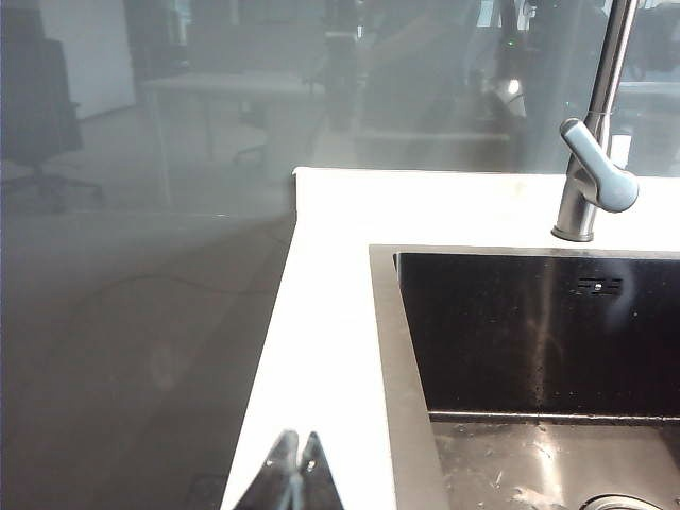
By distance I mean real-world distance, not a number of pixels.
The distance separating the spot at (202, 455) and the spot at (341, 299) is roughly 19.8 in.
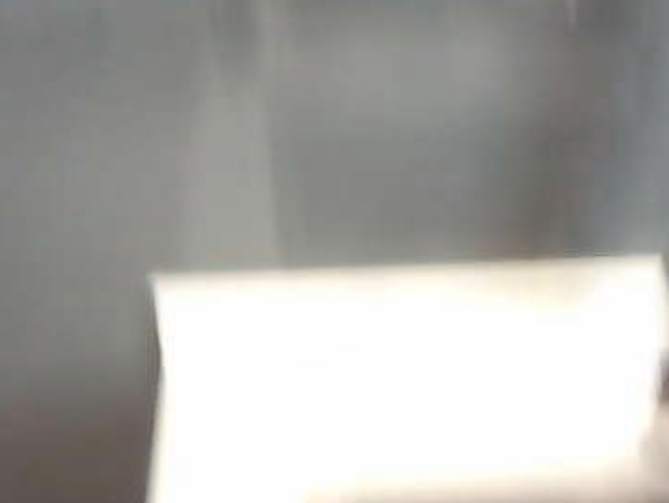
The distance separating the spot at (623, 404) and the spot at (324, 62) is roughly 12.2 in.
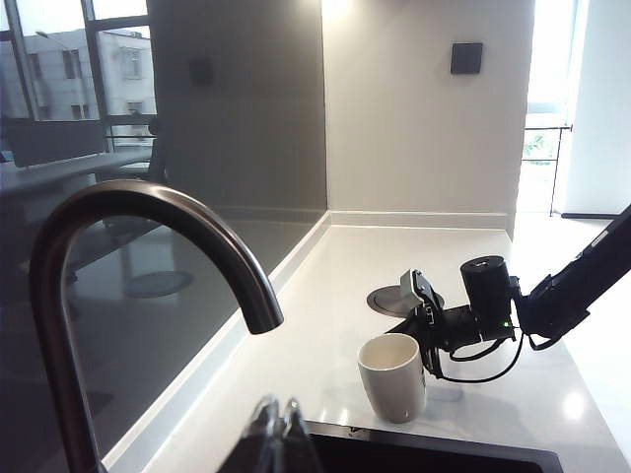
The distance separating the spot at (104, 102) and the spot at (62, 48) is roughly 3.0 in.
